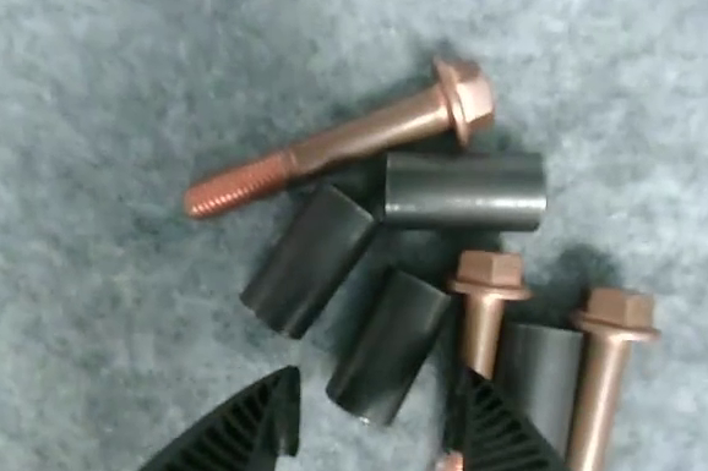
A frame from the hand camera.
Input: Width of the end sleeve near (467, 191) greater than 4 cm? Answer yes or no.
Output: no
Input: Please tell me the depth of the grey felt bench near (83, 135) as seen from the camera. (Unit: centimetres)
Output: 13.7 cm
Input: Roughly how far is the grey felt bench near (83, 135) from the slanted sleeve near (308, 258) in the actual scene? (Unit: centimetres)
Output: 6.6 cm
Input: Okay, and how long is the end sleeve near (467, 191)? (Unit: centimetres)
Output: 3.3 cm
